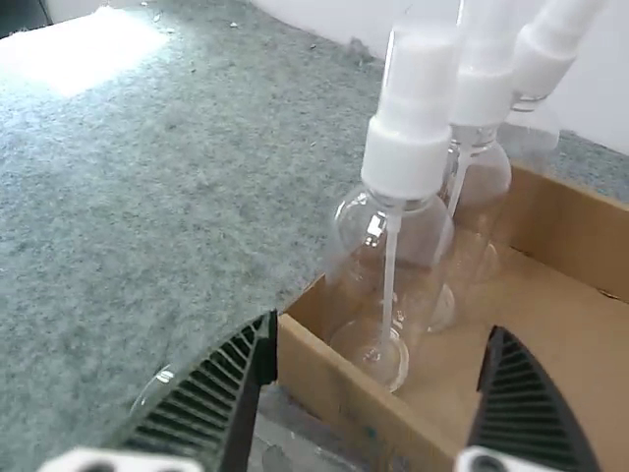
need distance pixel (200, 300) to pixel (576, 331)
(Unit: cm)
about 19.5 cm
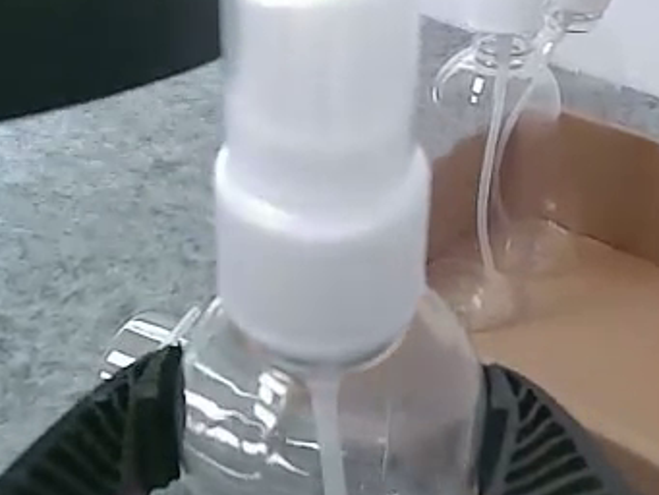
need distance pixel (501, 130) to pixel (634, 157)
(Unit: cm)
about 6.2 cm
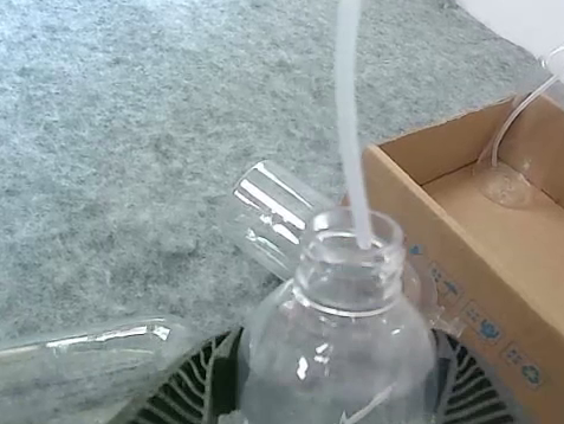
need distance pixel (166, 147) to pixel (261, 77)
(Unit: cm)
about 9.8 cm
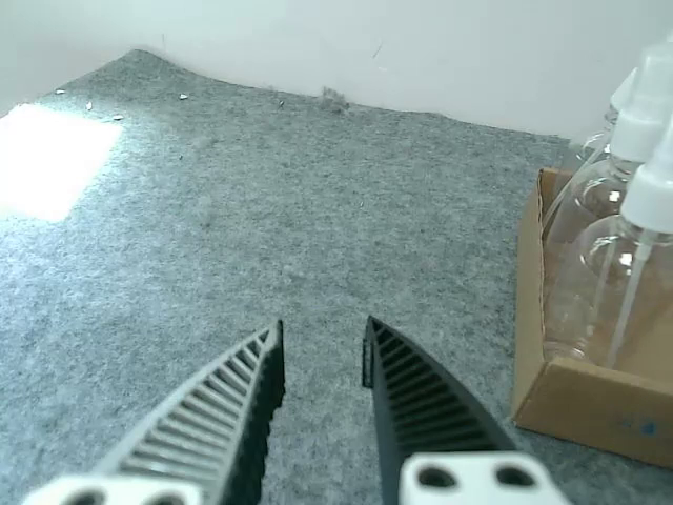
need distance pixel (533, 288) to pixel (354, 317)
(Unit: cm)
about 10.1 cm
